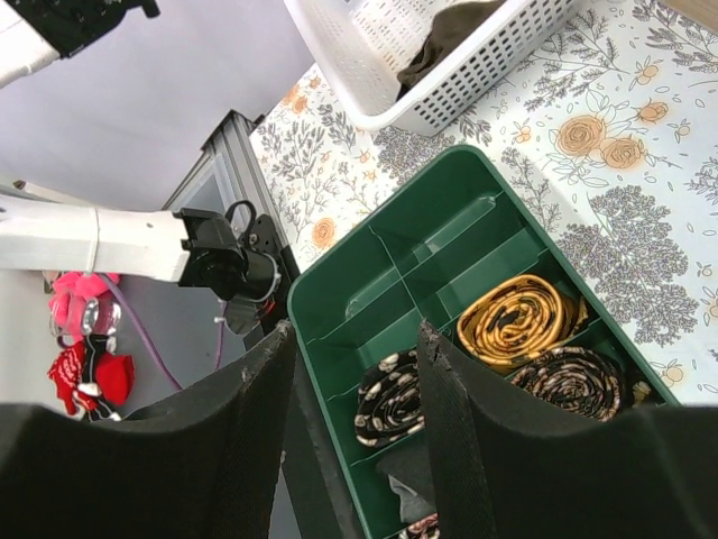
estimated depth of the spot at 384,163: 52.4cm
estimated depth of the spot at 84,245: 41.1cm
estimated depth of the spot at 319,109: 62.1cm
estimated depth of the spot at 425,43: 49.1cm
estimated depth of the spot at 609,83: 38.7cm
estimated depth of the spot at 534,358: 30.1cm
